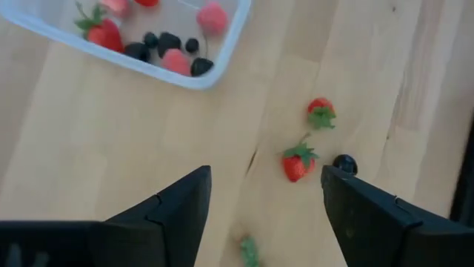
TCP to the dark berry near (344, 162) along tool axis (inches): 5.1
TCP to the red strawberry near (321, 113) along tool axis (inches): 5.8
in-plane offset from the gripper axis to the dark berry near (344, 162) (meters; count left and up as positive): -0.100, -0.056
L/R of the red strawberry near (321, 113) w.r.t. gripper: right
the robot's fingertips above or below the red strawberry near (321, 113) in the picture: below
